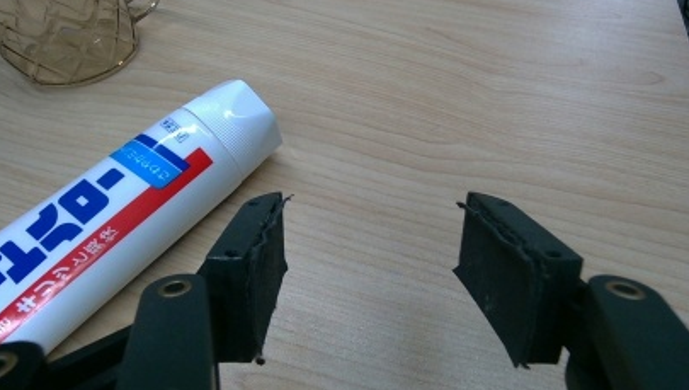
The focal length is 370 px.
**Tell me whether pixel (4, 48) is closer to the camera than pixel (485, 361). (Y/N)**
N

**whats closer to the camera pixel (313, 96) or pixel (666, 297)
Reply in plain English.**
Between pixel (313, 96) and pixel (666, 297), the lens is nearest to pixel (666, 297).

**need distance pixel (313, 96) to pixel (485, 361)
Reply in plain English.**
From pixel (313, 96) to pixel (485, 361) it is 15.0 cm.

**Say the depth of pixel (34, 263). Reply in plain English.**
From where the picture was taken, pixel (34, 263) is about 12.0 cm away.

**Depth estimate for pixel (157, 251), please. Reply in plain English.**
The camera's distance to pixel (157, 251) comes out to 13.7 cm.

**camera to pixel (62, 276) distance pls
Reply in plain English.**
Seen from the camera, pixel (62, 276) lies at a depth of 11.8 cm.

